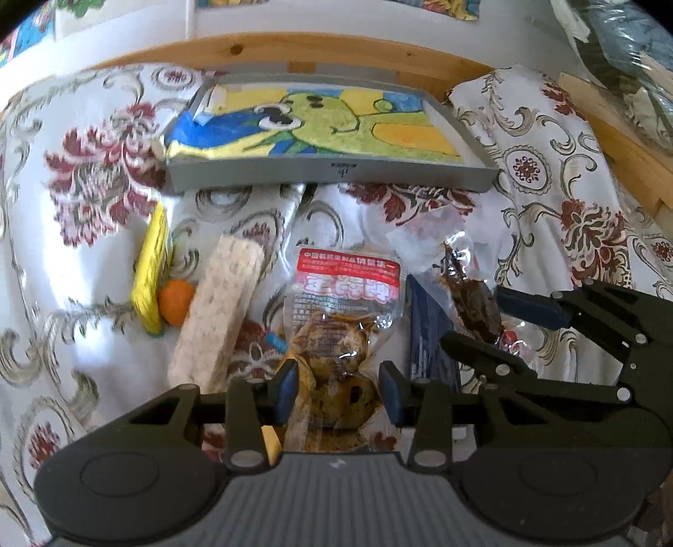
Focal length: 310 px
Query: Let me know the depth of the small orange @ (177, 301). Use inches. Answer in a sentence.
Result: The small orange @ (177, 301) appears at a camera distance of 8.4 in.
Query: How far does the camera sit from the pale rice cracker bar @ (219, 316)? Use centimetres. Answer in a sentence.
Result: The camera sees the pale rice cracker bar @ (219, 316) at a depth of 20.5 cm.
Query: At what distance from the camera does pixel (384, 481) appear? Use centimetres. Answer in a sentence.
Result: From the lens, pixel (384, 481) is about 5.3 cm away.
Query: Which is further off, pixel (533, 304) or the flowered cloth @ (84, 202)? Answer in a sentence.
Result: Ranking pixel (533, 304) and the flowered cloth @ (84, 202) by depth, the farther comes out as the flowered cloth @ (84, 202).
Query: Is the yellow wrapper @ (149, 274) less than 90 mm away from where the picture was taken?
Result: no
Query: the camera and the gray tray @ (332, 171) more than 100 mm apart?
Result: yes
